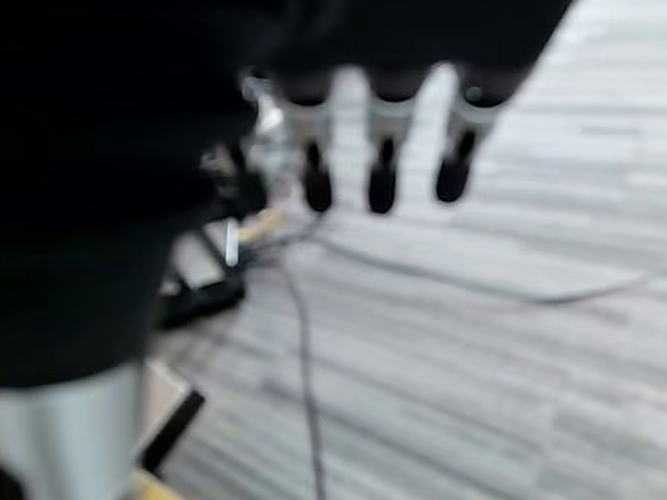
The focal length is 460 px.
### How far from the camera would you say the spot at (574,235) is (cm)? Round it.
77 cm

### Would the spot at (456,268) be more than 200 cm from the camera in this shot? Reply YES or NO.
NO

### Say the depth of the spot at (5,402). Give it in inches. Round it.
3 in

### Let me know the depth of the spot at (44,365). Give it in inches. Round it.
3 in

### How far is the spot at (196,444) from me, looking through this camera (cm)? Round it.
70 cm

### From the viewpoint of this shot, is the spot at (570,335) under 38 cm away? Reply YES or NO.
NO

